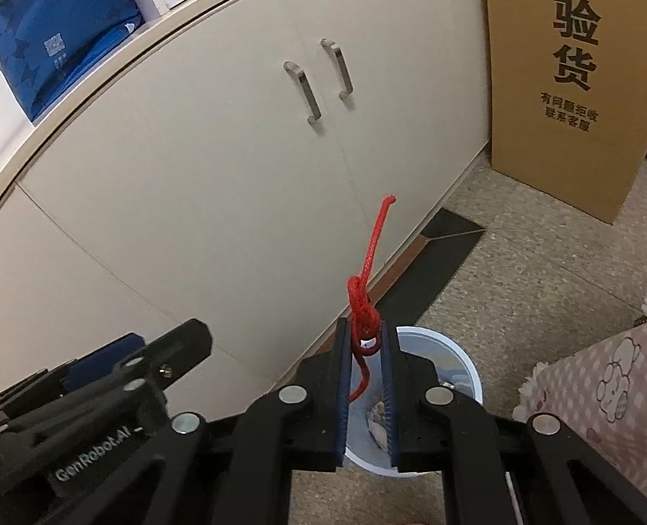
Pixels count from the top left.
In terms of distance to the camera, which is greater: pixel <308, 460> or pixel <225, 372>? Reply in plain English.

I'd go with pixel <225, 372>.

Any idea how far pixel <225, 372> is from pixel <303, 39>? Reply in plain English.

Straight line: 22.4 inches.

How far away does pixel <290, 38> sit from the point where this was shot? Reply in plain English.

About 14.7 inches from the camera.

